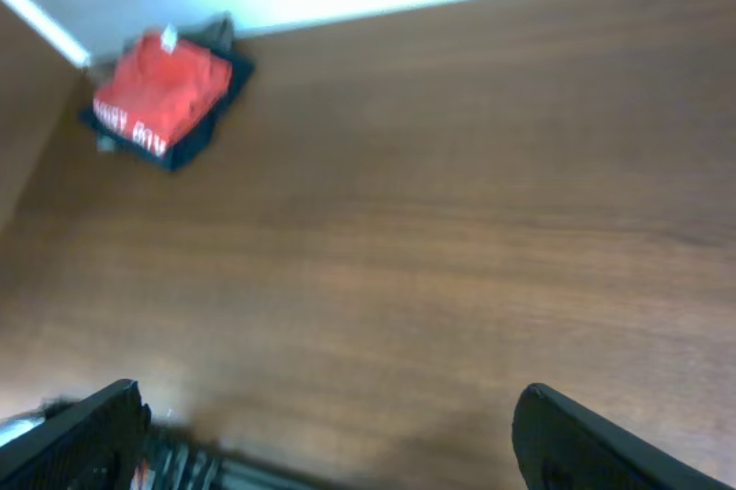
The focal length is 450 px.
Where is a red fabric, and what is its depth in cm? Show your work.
Pixel: (165, 87)
Endpoints: (121, 133), (200, 47)
Apparent span = sqrt((200 - 121)^2 + (133 - 47)^2) = 117 px
Real span: about 20.7 cm
Distance from the camera = focal length * real span / apparent span = 450 * 20.7 / 117 = 79.6 cm
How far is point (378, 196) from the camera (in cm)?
62.5
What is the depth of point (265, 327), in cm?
60.8
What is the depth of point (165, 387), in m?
0.629
